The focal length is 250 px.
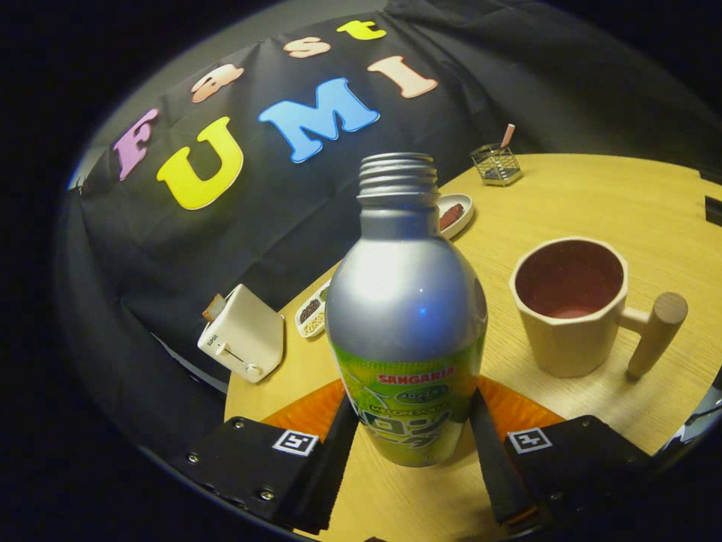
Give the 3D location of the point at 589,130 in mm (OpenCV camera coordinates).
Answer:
(668, -544, 383)

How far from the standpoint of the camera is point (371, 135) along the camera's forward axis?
0.703 meters

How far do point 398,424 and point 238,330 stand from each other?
1.309ft

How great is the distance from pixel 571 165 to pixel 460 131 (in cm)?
50.6

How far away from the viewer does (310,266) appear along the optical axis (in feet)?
2.489

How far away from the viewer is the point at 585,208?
0.272m

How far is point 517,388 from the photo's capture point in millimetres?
172

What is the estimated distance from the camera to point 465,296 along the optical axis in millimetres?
76

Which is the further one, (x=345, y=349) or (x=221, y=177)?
(x=221, y=177)

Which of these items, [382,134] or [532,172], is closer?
[532,172]

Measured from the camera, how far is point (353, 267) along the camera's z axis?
0.086 metres

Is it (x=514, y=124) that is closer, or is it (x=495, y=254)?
(x=495, y=254)

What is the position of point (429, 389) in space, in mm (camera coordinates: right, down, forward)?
(23, 49, 77)

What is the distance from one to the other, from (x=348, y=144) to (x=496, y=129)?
1.982ft

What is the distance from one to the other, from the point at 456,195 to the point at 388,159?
511 millimetres

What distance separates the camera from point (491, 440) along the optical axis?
61 mm

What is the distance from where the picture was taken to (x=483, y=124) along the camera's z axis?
75.8cm
